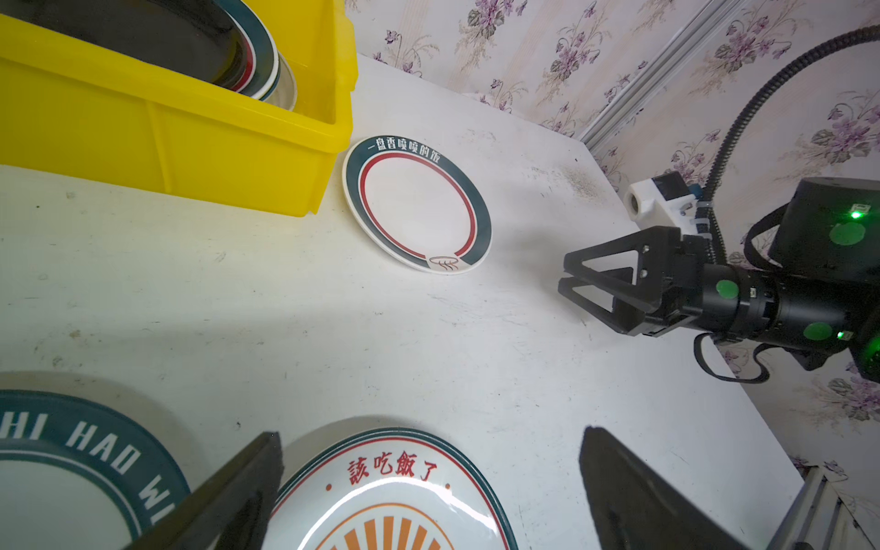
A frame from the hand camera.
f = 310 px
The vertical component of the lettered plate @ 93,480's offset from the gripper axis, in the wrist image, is 0.057 meters down.
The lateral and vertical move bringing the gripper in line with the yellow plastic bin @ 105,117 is 0.180 meters to the left and 0.083 meters up.
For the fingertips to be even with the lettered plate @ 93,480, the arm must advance 0.028 meters.
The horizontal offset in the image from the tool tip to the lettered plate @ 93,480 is 0.157 meters to the left.
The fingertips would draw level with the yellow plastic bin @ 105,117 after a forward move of 0.129 meters.
